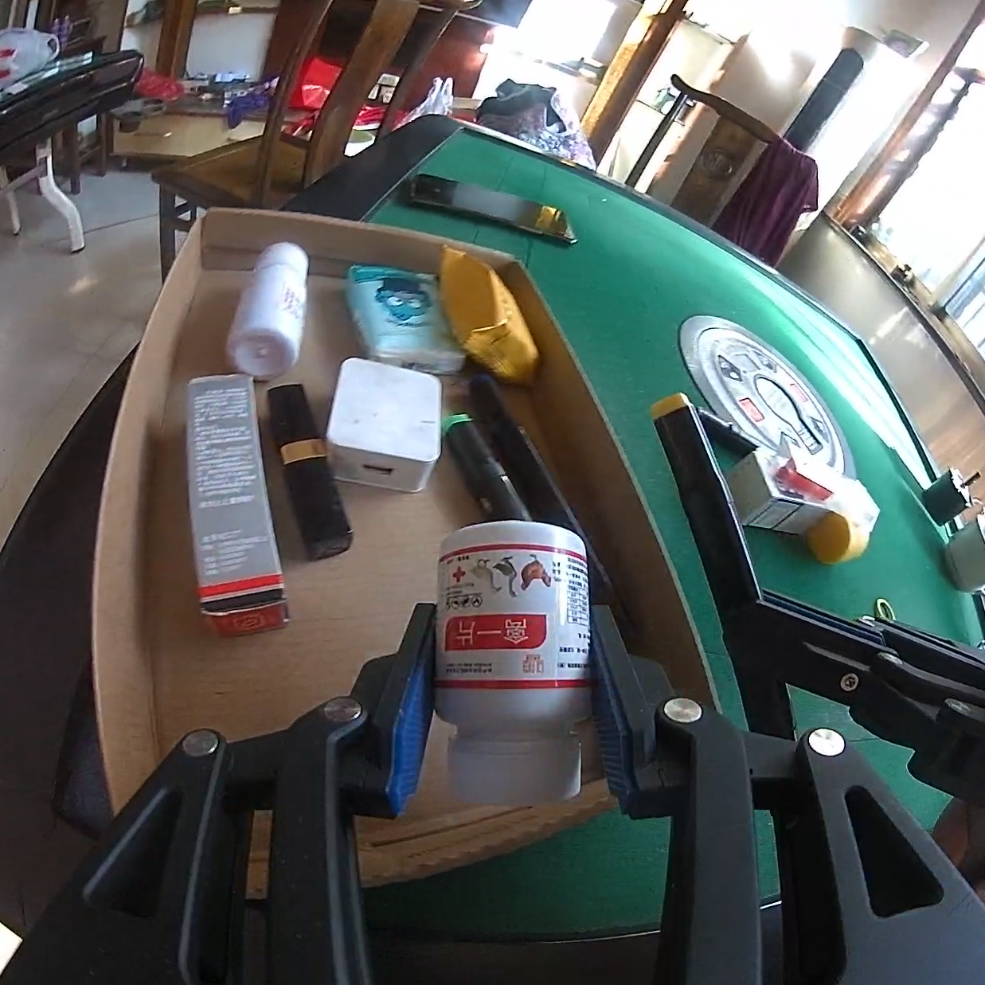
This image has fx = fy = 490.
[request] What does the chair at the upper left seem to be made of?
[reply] Brown wood
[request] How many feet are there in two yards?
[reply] There are six feet in two yards.
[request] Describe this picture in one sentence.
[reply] A gripper holds a small labelled container above a shallow tray of assorted small items, beside a green-topped table in a room with wooden chairs.
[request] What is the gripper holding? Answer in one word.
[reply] Bottle
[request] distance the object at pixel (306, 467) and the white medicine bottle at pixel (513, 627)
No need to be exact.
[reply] 4in
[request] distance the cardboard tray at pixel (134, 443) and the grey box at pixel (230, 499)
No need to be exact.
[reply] 2in
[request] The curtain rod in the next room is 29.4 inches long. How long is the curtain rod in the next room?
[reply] 29.4 inches
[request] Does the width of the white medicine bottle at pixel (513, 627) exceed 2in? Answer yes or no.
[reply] no
